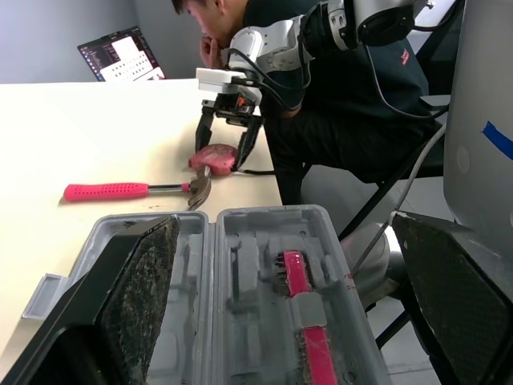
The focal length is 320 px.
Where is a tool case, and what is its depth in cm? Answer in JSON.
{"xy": [230, 328], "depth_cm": 25.2}
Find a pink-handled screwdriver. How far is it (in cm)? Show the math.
Location: (75, 192)
Endpoints: (64, 193), (191, 189)
Size in pixels = √((191 - 64)² + (193 - 189)²) = 127 px
True size ≈ 15.6 cm
Depth = focal length × true size / size in pixels = 320 × 15.6 / 127 = 39.3 cm
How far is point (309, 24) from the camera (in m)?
0.391
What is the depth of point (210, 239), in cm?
31.2
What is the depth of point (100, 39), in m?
0.948
